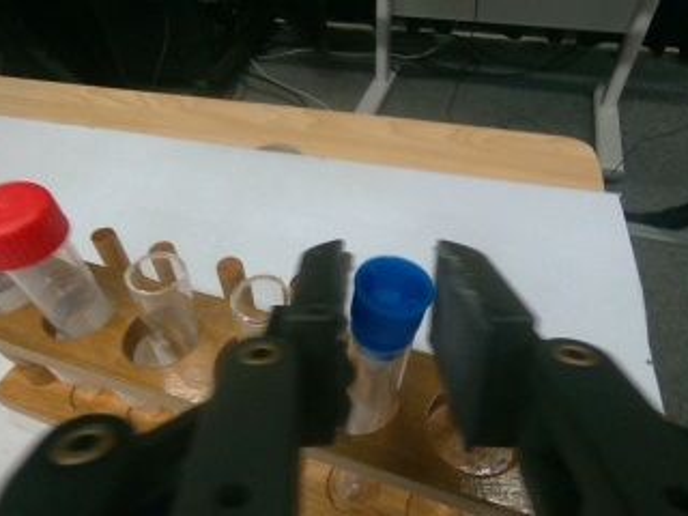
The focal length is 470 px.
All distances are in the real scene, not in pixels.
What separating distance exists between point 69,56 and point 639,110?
182.0 cm

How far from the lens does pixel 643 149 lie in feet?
4.534

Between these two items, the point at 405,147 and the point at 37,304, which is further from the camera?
the point at 405,147

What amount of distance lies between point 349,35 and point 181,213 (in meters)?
1.948

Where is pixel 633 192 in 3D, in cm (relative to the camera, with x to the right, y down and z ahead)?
(78.1, -17.7, 125.6)

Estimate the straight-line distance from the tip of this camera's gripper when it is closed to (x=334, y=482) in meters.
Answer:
0.098

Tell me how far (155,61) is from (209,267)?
144.1 centimetres

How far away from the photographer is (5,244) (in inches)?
4.06

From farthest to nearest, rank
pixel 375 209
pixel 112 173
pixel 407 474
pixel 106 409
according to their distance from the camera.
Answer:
pixel 112 173, pixel 375 209, pixel 106 409, pixel 407 474

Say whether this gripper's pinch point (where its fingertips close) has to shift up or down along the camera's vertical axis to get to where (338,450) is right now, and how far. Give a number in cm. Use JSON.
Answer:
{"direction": "down", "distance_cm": 3.3}

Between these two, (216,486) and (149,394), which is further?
(149,394)

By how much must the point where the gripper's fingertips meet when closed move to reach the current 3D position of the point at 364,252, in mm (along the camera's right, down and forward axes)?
(3, -10, 160)

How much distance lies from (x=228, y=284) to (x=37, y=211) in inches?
2.82

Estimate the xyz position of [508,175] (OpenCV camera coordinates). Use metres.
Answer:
(0.123, -0.062, 0.350)

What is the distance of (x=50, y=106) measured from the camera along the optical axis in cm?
45.2

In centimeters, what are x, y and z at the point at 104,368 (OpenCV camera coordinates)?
(-6.7, 3.1, 12.9)

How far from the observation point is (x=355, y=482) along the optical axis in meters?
0.168

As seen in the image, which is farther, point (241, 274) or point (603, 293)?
point (603, 293)

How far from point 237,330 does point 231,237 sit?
0.160 metres

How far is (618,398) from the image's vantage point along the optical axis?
0.195 feet

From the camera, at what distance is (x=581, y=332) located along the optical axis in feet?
0.753

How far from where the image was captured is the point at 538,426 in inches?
2.64

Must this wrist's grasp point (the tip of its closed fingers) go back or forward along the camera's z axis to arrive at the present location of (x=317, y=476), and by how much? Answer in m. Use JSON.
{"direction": "forward", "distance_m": 0.062}

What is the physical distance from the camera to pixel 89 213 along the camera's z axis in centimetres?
30.7

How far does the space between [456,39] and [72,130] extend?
1.860 meters

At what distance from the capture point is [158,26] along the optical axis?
1400 mm

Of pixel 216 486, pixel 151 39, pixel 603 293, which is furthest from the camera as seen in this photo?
pixel 151 39
